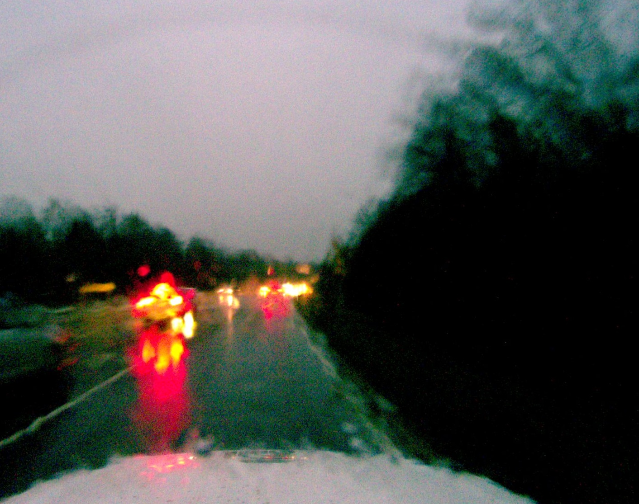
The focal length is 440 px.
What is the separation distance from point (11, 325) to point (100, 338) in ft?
92.5

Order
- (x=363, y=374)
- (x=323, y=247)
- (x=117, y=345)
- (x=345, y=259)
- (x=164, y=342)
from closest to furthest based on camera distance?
(x=363, y=374) → (x=164, y=342) → (x=345, y=259) → (x=323, y=247) → (x=117, y=345)

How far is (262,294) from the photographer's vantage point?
135 feet

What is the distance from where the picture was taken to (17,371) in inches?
220

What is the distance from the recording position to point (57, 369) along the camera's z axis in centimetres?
674

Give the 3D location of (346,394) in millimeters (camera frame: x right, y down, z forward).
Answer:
(354, 2003, 6224)

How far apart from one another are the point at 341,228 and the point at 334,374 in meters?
12.7

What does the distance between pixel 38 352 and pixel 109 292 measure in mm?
27123

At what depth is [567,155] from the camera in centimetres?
1132

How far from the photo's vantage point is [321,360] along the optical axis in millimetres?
9001

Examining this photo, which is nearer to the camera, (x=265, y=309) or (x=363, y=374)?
(x=363, y=374)

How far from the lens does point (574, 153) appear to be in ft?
35.5

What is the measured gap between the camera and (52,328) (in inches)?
265

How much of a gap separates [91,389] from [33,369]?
949mm

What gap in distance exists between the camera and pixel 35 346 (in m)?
6.08

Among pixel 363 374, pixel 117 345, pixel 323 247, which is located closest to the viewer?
pixel 363 374

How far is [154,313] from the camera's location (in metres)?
16.8

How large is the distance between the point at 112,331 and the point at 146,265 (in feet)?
90.8

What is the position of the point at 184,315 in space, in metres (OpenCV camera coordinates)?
(-5.46, 2.51, 16.95)

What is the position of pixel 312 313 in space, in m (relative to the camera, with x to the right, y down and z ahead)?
(-0.50, 3.35, 24.02)

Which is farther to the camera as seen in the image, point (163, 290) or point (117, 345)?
point (117, 345)

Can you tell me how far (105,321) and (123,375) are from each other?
88.6 feet

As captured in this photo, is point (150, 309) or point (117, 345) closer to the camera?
point (150, 309)
